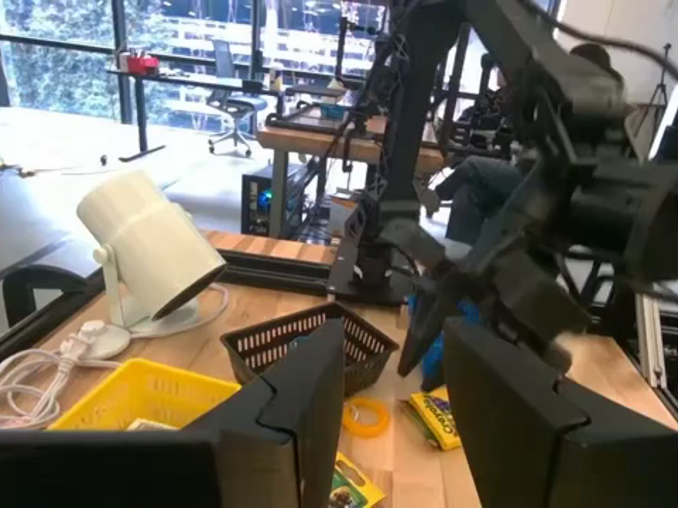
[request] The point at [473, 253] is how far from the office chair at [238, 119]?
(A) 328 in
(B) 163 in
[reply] B
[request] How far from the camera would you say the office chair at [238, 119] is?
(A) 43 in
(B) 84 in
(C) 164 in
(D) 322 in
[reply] C
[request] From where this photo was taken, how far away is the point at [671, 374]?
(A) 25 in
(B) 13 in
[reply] A
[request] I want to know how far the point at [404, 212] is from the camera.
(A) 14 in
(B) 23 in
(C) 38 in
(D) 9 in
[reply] B
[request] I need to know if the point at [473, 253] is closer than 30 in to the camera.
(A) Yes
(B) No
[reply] A
